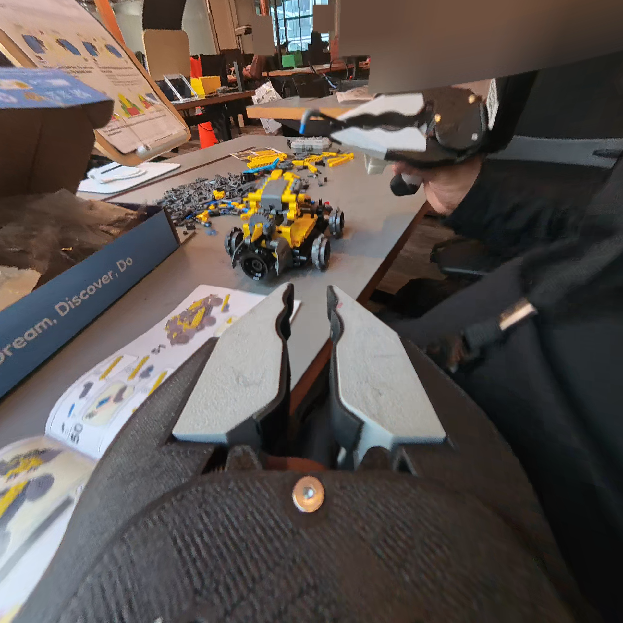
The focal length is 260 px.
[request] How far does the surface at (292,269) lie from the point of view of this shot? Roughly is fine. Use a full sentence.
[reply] The surface at (292,269) sits 13 in from the camera.
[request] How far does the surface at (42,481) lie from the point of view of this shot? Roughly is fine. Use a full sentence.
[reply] The surface at (42,481) sits 6 in from the camera.
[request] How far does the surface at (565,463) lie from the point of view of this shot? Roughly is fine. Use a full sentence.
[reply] The surface at (565,463) sits 4 in from the camera.
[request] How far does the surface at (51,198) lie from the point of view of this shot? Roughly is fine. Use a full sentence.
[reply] The surface at (51,198) sits 13 in from the camera.
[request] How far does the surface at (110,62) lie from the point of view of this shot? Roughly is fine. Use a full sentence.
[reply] The surface at (110,62) sits 22 in from the camera.
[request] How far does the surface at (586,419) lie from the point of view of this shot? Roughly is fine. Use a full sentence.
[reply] The surface at (586,419) sits 4 in from the camera.
